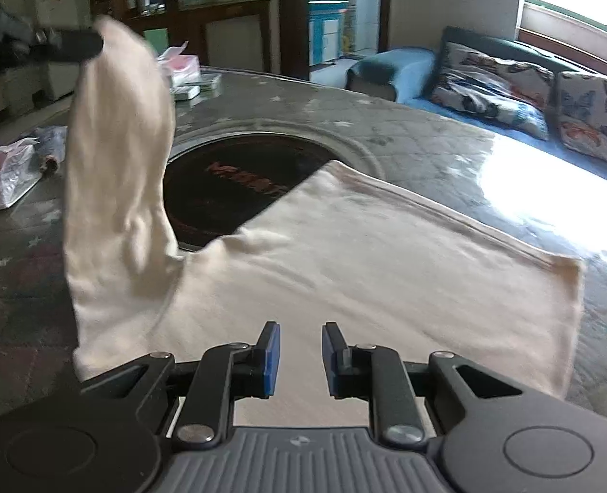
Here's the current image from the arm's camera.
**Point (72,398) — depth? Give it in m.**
I'd estimate 0.059 m.

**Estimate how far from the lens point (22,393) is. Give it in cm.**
Estimated at 17.0 cm.

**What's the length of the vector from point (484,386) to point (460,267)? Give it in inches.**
Close to 8.3 in.

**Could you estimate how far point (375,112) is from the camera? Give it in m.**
I'd estimate 0.516 m.

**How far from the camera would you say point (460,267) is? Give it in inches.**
I'd estimate 10.4 in.

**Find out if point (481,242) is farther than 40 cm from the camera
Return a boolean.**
False

